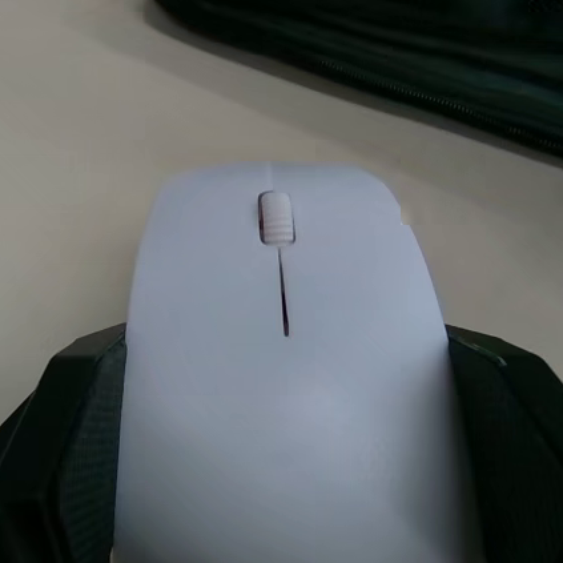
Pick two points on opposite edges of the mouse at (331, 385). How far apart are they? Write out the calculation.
True size ≈ 5.3 cm
Opposite edges: (124, 385), (453, 385)
Apparent size = 453 − 124 = 329 px
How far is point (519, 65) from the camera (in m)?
0.200
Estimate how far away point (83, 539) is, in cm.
6.4
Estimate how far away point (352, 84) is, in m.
0.231
